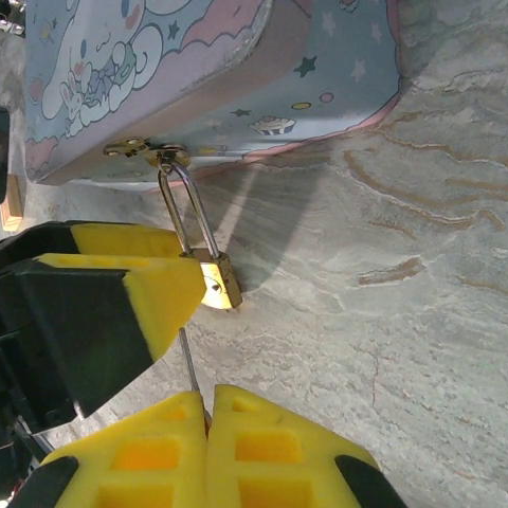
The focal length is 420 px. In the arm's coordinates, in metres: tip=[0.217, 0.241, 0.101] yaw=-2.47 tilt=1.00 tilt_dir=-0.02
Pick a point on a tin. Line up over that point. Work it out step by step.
Tin: pixel (211, 74)
Spot straight below the gripper: (388, 369)
Error right in the picture ≈ -0.003 m
Error up in the picture ≈ 0.084 m
Picture right, in the arm's axes = (cos(yaw), sin(yaw)) = (cos(-2.47), sin(-2.47)) = (-0.783, -0.622)
Picture up, in the arm's axes = (-sin(yaw), cos(yaw)) = (0.622, -0.783)
Move = error right × picture right + error up × picture up = -0.003 × (-0.783, -0.622) + 0.084 × (0.622, -0.783) = (0.055, -0.064) m
New position = tip + move = (0.217, 0.241) + (0.055, -0.064) = (0.272, 0.177) m
Length of the move = √(0.055² + (-0.064)²) = 0.084 m
Lined up before moving (within 0.02 m)? 0.084 ≥ 0.02, so no
